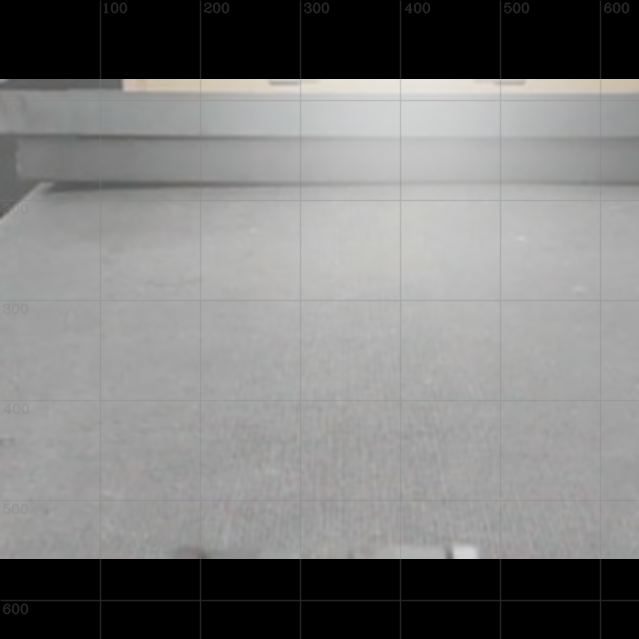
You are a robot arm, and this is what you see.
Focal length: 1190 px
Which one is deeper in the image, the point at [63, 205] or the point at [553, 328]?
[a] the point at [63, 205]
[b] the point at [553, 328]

a

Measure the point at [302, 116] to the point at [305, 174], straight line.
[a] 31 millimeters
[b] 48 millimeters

b

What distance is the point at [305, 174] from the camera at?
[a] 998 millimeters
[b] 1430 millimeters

a

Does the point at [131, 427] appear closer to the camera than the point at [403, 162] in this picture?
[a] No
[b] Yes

b

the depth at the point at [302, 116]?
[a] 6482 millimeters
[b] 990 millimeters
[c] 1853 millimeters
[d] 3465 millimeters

b

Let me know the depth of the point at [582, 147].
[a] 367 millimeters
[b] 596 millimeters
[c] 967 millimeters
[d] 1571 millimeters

c

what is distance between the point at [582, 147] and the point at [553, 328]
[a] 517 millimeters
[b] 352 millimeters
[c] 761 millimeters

b

